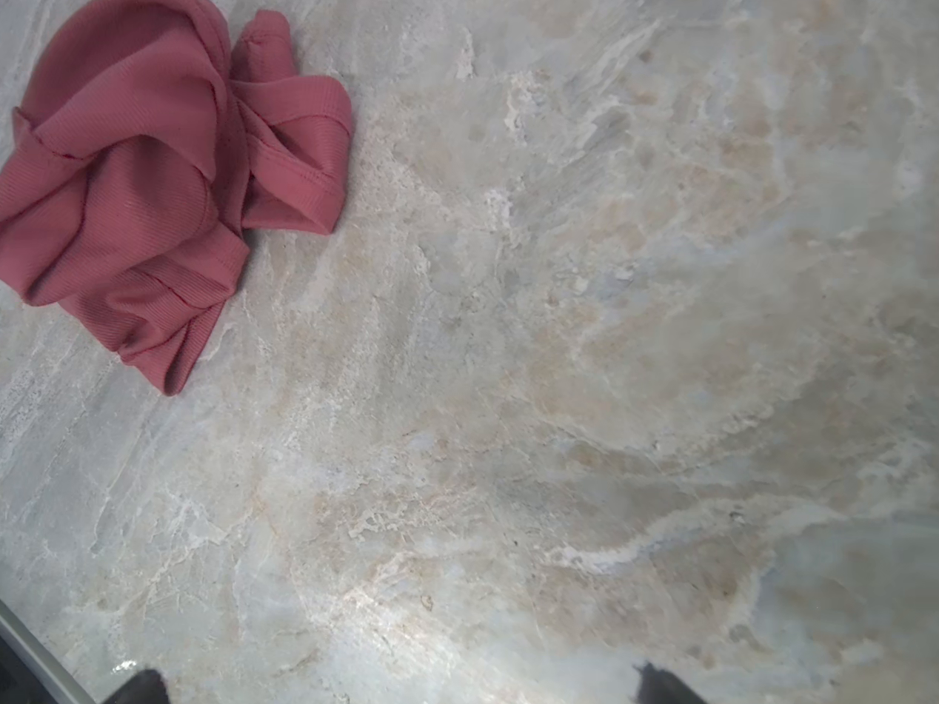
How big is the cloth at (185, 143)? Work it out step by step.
Real size ≈ 19.5 cm
Edge pixels: (73, 315), (272, 11)
Size in pixels = √((272 − 73)² + (315 − 11)²) = 363 px
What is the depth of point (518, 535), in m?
0.202
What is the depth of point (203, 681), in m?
0.267
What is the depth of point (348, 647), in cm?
23.1
